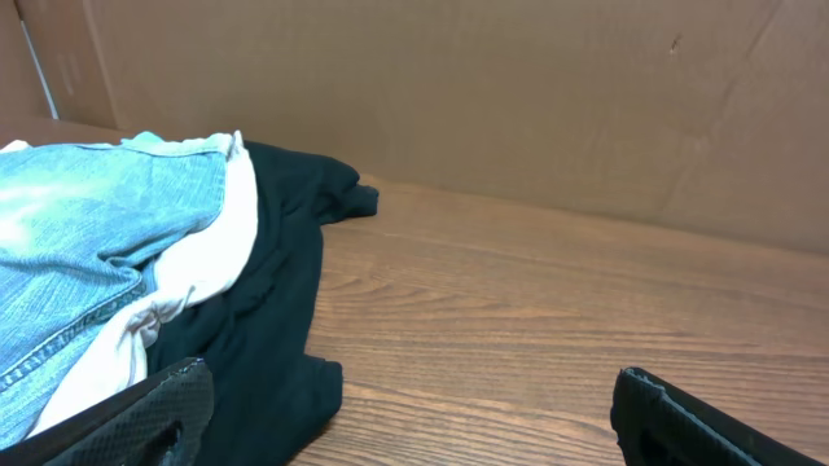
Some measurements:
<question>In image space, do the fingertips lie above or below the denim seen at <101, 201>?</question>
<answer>below</answer>
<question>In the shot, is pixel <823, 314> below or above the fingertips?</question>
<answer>above</answer>
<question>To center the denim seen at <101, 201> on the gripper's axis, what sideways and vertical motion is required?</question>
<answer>left: 10.2 in, then down: 2.1 in</answer>
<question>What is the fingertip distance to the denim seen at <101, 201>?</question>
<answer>roughly 14.3 in</answer>
